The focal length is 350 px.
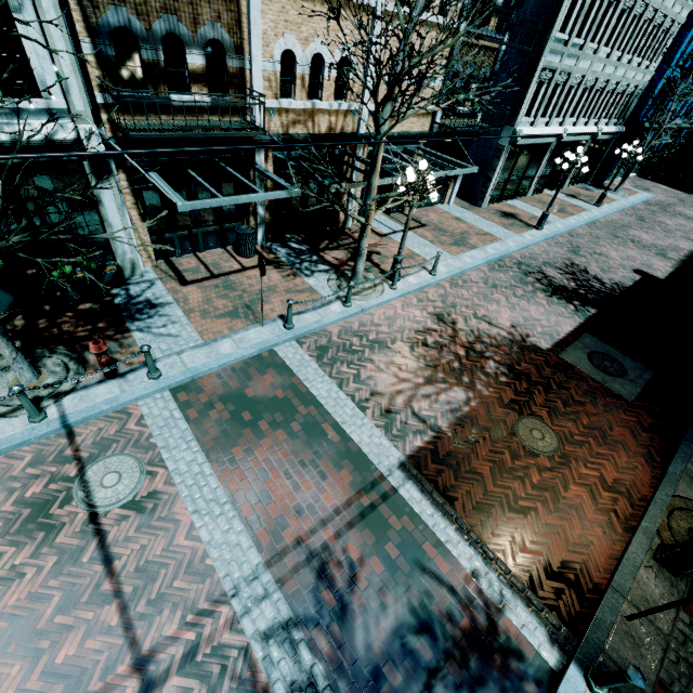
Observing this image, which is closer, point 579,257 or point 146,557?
point 146,557

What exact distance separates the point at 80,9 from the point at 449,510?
11.8 m

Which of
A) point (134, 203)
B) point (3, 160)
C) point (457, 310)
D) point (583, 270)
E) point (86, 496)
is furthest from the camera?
point (583, 270)

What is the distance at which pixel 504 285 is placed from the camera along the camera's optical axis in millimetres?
12859

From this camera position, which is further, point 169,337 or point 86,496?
point 169,337

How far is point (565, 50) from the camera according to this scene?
15.1 meters

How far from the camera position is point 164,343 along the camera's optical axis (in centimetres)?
813

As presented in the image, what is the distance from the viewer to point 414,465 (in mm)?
6875

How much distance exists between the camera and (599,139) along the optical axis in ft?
74.6

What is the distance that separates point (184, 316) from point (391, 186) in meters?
10.9

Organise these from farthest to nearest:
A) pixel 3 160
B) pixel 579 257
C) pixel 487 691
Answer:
pixel 579 257, pixel 3 160, pixel 487 691

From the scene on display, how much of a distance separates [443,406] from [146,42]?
10389 millimetres

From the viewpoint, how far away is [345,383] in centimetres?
820

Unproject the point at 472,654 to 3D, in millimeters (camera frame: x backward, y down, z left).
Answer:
(-4824, 4289, -1756)

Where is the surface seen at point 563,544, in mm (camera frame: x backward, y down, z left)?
(-6137, 3500, -3845)

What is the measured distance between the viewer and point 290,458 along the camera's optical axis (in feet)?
21.6

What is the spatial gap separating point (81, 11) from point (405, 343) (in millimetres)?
9753

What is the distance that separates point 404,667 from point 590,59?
24.4 metres

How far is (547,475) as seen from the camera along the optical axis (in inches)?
280

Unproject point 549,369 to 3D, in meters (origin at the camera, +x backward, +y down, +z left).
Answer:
(-9.62, 0.65, -5.64)

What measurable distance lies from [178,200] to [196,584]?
6973 mm

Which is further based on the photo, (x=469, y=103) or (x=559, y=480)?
(x=469, y=103)

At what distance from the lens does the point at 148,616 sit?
4.65m
